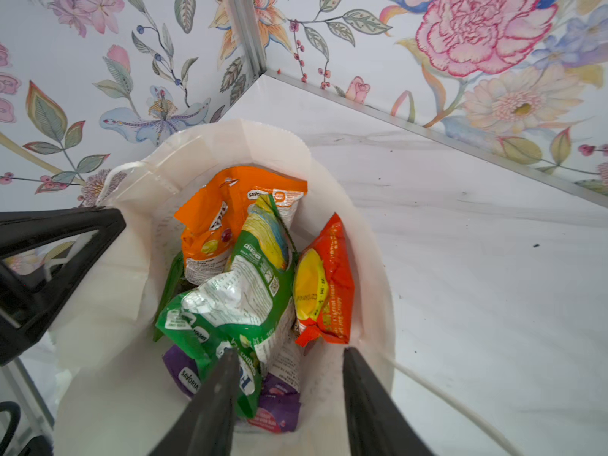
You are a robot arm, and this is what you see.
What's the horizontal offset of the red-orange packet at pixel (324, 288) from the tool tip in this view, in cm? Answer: 2.5 cm right
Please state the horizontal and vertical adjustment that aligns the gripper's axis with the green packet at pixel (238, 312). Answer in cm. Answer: 3.8 cm left, 4.9 cm down
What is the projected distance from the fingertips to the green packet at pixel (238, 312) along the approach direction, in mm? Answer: 72 mm
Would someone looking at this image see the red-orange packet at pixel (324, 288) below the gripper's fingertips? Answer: no
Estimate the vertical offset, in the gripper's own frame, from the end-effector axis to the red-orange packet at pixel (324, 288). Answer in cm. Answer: 4.4 cm down
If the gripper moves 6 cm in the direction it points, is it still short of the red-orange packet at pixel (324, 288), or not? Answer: yes
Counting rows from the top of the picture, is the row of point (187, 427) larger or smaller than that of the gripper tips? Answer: larger
